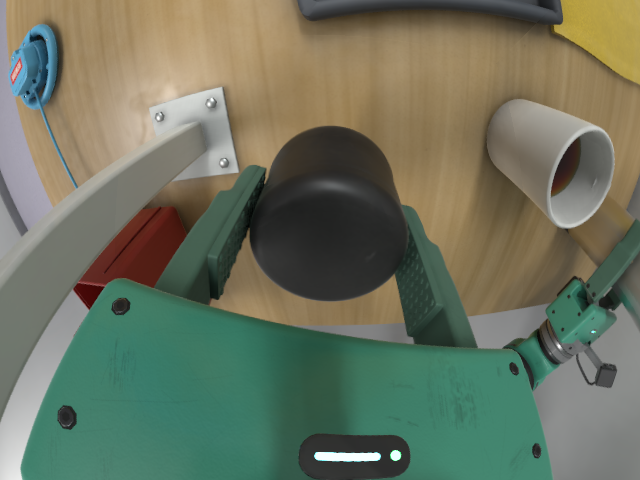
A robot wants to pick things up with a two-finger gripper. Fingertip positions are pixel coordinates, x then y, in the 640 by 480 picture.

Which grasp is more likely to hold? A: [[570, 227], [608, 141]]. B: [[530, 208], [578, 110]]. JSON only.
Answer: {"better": "B", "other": "slips"}

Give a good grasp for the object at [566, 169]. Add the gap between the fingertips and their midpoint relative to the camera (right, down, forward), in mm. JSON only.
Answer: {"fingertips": [[534, 211], [580, 112]], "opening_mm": 90, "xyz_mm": [181, -58, 132]}

